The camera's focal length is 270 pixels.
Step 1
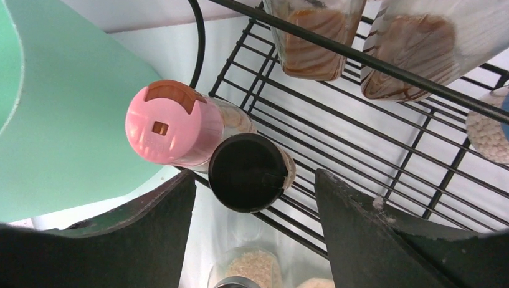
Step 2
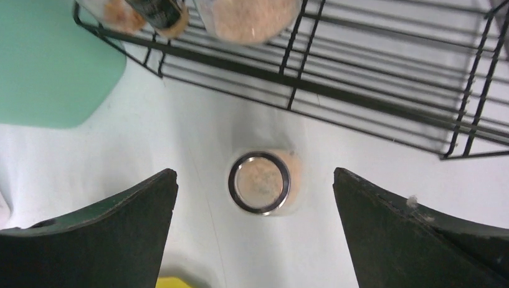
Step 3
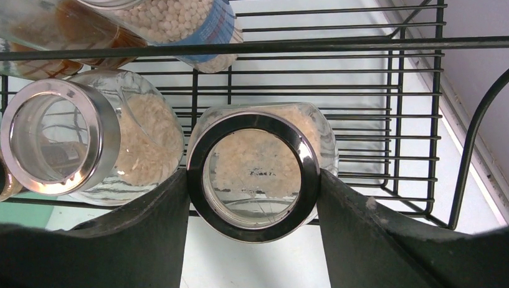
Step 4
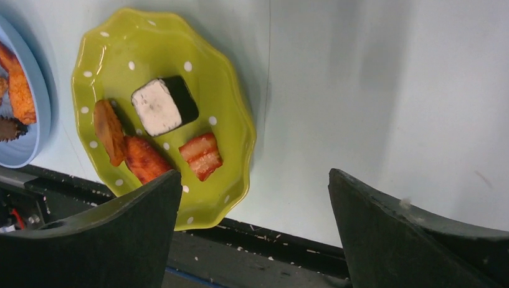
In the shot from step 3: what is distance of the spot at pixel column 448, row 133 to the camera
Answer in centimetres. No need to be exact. Depth: 35 centimetres.
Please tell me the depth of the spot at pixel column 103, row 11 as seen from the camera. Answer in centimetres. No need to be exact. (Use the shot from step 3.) 12 centimetres or so.
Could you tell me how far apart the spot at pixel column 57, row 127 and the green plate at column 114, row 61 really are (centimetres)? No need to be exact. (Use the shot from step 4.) ~15 centimetres
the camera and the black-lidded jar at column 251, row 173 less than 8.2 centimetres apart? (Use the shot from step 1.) No.
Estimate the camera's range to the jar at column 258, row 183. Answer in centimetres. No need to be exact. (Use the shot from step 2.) Close to 37 centimetres.
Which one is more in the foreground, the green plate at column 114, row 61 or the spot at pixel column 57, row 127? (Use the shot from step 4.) I'd say the green plate at column 114, row 61.
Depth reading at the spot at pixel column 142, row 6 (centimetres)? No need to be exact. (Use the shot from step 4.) The camera is 22 centimetres from the spot at pixel column 142, row 6.
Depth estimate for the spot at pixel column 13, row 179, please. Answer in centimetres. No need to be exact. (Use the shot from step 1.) Roughly 19 centimetres from the viewpoint.
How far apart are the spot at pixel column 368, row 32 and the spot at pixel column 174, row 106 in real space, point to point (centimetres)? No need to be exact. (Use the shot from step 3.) About 29 centimetres.
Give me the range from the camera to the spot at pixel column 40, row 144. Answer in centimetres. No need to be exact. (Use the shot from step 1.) That's 18 centimetres.
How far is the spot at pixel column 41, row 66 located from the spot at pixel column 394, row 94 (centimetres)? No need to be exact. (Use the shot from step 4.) It's about 36 centimetres.
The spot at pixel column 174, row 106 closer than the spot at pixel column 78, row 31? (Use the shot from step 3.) No.
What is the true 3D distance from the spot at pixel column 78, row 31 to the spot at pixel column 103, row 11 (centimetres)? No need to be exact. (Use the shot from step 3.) Close to 12 centimetres.
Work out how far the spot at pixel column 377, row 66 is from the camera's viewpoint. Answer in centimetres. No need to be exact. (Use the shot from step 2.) Roughly 37 centimetres.
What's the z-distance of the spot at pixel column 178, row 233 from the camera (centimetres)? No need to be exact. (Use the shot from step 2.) 40 centimetres from the camera.
